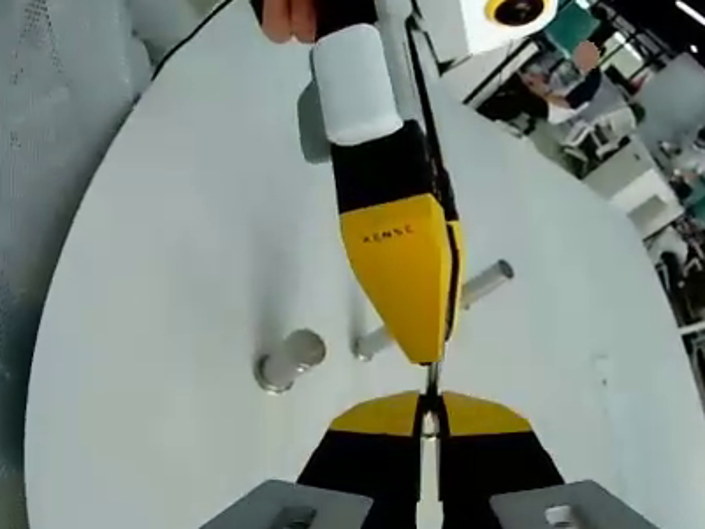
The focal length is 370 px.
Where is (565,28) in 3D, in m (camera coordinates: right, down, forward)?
(1.023, -1.170, 1.348)

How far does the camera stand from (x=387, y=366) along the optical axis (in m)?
0.272

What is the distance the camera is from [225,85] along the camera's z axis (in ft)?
1.063

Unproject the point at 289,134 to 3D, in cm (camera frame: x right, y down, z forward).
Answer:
(-6.3, -12.2, 33.7)

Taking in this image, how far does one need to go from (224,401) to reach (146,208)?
0.457 feet

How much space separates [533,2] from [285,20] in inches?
4.24

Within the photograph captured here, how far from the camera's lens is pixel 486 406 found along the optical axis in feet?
0.312

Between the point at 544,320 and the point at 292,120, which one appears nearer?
the point at 292,120

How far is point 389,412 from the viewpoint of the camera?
3.82 inches

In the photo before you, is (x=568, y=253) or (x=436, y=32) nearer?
(x=436, y=32)

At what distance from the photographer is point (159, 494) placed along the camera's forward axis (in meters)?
0.156

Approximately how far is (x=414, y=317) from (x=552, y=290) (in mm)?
411

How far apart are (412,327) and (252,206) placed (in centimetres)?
20.3

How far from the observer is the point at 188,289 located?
0.740ft

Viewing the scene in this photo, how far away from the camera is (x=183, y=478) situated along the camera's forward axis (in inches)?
6.62

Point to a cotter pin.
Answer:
(429, 385)

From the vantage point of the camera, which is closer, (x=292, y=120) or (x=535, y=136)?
(x=292, y=120)

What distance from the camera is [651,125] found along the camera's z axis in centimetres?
382.0
